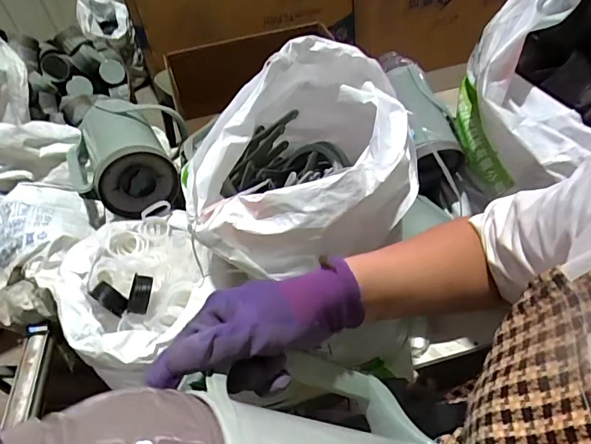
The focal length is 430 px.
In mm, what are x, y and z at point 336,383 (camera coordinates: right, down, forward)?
(36, 141, 373)

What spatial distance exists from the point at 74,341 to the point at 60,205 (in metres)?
0.469

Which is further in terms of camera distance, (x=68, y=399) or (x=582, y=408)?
(x=68, y=399)

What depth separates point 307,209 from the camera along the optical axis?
21.39 inches

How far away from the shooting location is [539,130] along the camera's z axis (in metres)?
0.626

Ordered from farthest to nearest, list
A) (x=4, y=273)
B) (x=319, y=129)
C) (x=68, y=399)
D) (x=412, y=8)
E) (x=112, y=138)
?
1. (x=412, y=8)
2. (x=68, y=399)
3. (x=112, y=138)
4. (x=4, y=273)
5. (x=319, y=129)

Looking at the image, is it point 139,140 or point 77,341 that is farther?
point 139,140

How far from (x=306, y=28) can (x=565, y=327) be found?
2023mm

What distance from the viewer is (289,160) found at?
94.5cm

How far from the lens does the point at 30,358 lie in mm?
921

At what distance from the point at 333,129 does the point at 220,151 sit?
0.992 feet

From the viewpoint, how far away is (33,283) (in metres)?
0.902

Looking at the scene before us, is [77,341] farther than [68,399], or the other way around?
[68,399]

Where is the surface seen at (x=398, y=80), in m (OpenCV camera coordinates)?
(0.272, -0.373, 1.128)

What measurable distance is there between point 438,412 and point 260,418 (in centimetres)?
25.0

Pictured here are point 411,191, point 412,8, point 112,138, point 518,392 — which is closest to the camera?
point 518,392

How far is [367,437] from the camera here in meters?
0.339

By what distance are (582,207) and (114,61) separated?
1954 millimetres

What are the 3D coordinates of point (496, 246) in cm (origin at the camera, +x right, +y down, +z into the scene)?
(18.4, 2.2, 39.2)

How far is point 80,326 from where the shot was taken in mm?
695

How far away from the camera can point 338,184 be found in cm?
54.6

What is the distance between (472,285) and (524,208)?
8.7cm

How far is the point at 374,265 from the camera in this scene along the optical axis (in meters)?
0.367
